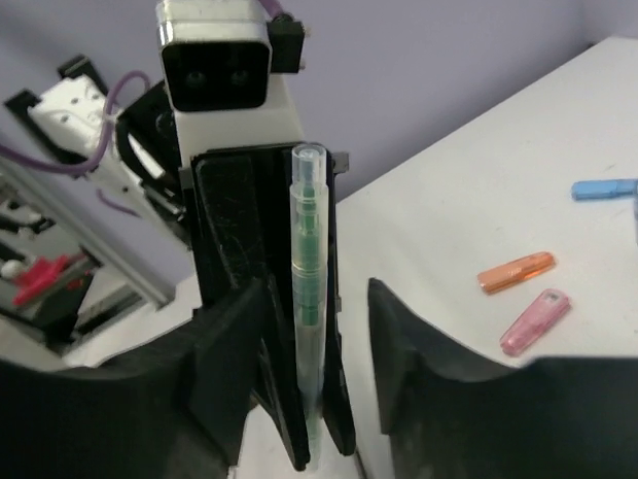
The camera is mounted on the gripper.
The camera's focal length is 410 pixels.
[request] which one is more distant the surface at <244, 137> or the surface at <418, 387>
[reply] It would be the surface at <244, 137>.
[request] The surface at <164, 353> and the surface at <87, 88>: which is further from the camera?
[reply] The more distant is the surface at <87, 88>.
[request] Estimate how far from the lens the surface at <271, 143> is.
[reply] About 18.6 centimetres.
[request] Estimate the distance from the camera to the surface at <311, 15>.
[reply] The camera is 65.2 centimetres from the surface at <311, 15>.
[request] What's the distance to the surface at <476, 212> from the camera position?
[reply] 57.3 centimetres from the camera.
